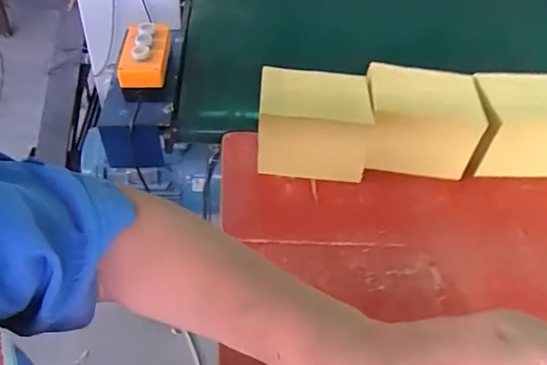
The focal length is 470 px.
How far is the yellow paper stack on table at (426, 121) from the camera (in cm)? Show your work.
Endpoints: (374, 122), (487, 122)
True size ≈ 18.0 cm
Size in pixels = 487 − 374 = 113 px
Depth = focal length × true size ÷ size in pixels = 470 × 18.0 ÷ 113 = 74.9 cm
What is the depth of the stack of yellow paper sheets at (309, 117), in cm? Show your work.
Endpoints: (258, 123), (373, 123)
True size ≈ 18.1 cm
Size in pixels = 373 − 258 = 115 px
Depth = focal length × true size ÷ size in pixels = 470 × 18.1 ÷ 115 = 74.0 cm
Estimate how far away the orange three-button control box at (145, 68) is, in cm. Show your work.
Endpoints: (137, 24), (137, 89)
True size ≈ 11.2 cm
Size in pixels = 89 − 24 = 65 px
Depth = focal length × true size ÷ size in pixels = 470 × 11.2 ÷ 65 = 81.0 cm
